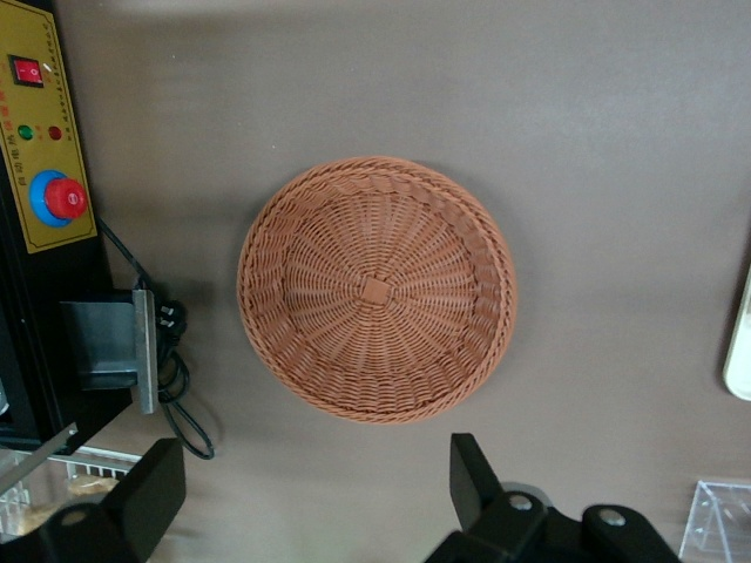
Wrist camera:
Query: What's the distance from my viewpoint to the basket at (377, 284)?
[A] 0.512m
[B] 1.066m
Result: A
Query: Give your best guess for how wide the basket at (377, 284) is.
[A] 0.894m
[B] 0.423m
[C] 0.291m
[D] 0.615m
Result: C
